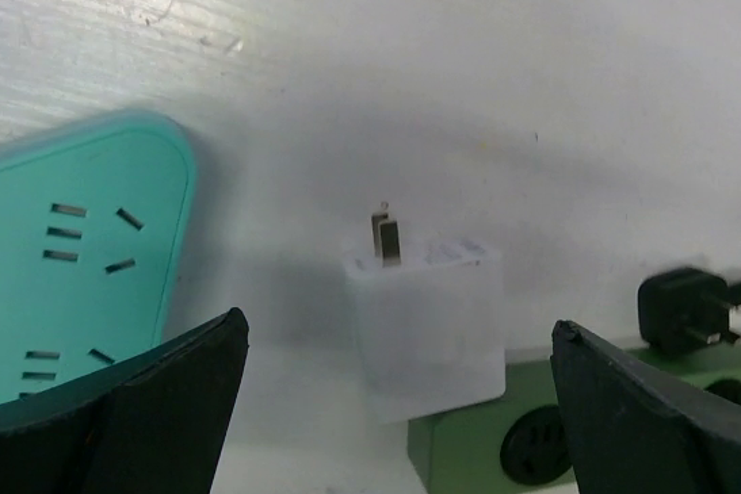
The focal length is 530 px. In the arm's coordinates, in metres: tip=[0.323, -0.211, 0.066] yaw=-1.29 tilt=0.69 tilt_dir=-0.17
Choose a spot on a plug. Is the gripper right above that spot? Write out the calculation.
Plug: at (684, 303)
Spot straight below the gripper: (376, 300)
Error right in the image ≈ 0.138 m
Error up in the image ≈ -0.019 m
Image right, in the arm's axes = (cos(yaw), sin(yaw)) = (cos(-1.29), sin(-1.29)) = (0.277, -0.961)
Image up, in the arm's axes = (-sin(yaw), cos(yaw)) = (0.961, 0.277)
Move = error right × image right + error up × image up = 0.138 × (0.277, -0.961) + (-0.019) × (0.961, 0.277) = (0.020, -0.138) m
New position = tip + move = (0.323, -0.211) + (0.020, -0.138) = (0.343, -0.349) m
Length of the move = √(0.020² + (-0.138)²) = 0.139 m
Lined up (within 0.02 m)? 0.139 ≥ 0.02, so no
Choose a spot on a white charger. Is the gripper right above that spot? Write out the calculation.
White charger: at (428, 299)
Spot straight below the gripper: (376, 300)
Error right in the image ≈ 0.017 m
Error up in the image ≈ -0.002 m
Image right, in the arm's axes = (cos(yaw), sin(yaw)) = (cos(-1.29), sin(-1.29)) = (0.277, -0.961)
Image up, in the arm's axes = (-sin(yaw), cos(yaw)) = (0.961, 0.277)
Move = error right × image right + error up × image up = 0.017 × (0.277, -0.961) + (-0.002) × (0.961, 0.277) = (0.003, -0.017) m
New position = tip + move = (0.323, -0.211) + (0.003, -0.017) = (0.326, -0.228) m
Length of the move = √(0.003² + (-0.017)²) = 0.017 m
Lined up (within 0.02 m)? 0.017 < 0.02, so yes
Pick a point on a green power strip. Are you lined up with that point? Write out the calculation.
Green power strip: at (458, 455)
Spot straight below the gripper: (376, 300)
Error right in the image ≈ 0.032 m
Error up in the image ≈ -0.067 m
Image right, in the arm's axes = (cos(yaw), sin(yaw)) = (cos(-1.29), sin(-1.29)) = (0.277, -0.961)
Image up, in the arm's axes = (-sin(yaw), cos(yaw)) = (0.961, 0.277)
Move = error right × image right + error up × image up = 0.032 × (0.277, -0.961) + (-0.067) × (0.961, 0.277) = (-0.056, -0.049) m
New position = tip + move = (0.323, -0.211) + (-0.056, -0.049) = (0.267, -0.260) m
Length of the move = √((-0.056)² + (-0.049)²) = 0.074 m
Lined up (within 0.02 m)? 0.074 ≥ 0.02, so no
